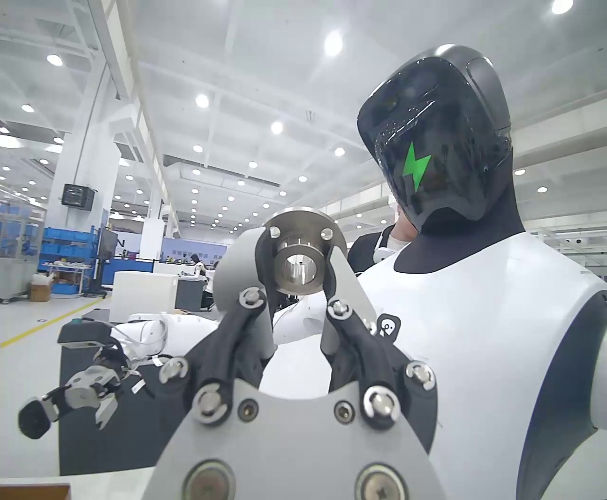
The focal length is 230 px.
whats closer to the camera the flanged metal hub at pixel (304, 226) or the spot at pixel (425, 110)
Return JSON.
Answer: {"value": "flanged metal hub at pixel (304, 226)"}
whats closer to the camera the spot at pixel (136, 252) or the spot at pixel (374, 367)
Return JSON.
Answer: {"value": "spot at pixel (374, 367)"}
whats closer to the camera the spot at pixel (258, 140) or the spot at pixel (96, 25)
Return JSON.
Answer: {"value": "spot at pixel (96, 25)"}
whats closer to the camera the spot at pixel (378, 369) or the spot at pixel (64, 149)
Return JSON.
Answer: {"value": "spot at pixel (378, 369)"}
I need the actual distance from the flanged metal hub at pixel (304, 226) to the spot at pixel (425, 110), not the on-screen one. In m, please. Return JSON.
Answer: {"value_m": 0.26}
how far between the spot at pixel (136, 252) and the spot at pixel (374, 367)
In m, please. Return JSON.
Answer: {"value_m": 8.57}
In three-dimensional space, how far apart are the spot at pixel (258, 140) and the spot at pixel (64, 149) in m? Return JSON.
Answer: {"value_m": 4.36}
